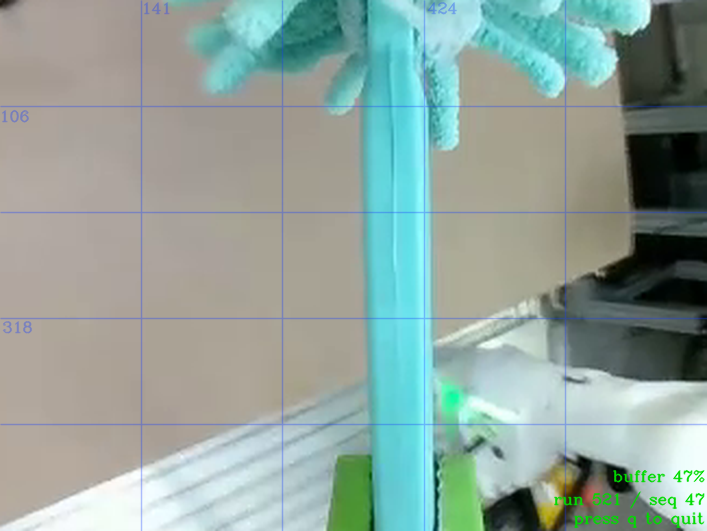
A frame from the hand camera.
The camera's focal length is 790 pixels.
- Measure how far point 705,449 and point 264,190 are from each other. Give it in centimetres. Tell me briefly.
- About 54.1 cm apart.
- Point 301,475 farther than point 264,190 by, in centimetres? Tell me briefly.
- It's 23.0 cm farther away.
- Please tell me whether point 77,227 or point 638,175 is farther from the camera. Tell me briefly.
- Point 638,175 is farther.
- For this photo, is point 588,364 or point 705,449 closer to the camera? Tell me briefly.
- Looks like point 705,449.
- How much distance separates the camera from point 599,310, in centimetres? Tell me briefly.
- It's 220.7 cm away.
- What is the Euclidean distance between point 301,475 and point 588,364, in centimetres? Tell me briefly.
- The distance is about 173.2 cm.
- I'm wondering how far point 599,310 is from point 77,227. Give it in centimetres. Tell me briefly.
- The distance is about 187.5 cm.
